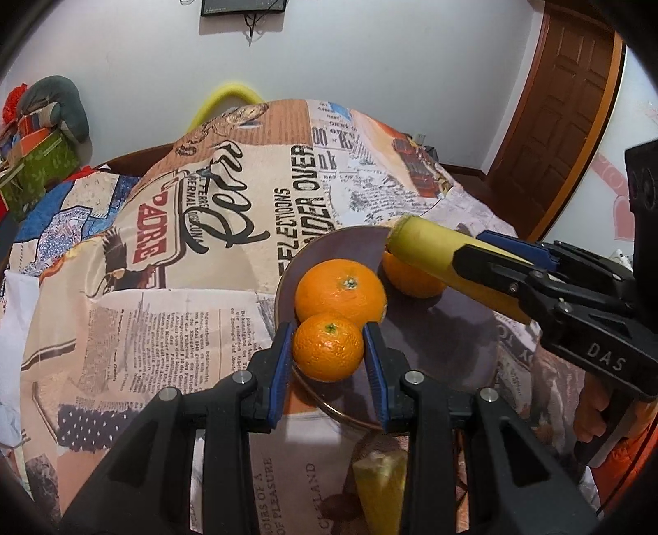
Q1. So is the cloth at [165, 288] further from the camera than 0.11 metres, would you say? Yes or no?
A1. Yes

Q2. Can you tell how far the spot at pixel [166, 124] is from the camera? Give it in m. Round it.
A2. 0.98 metres

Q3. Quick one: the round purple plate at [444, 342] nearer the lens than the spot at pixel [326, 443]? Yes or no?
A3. No

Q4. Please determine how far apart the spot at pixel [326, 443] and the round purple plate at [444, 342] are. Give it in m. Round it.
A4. 0.13 metres

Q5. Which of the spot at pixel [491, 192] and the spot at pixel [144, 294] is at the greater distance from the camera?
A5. The spot at pixel [491, 192]

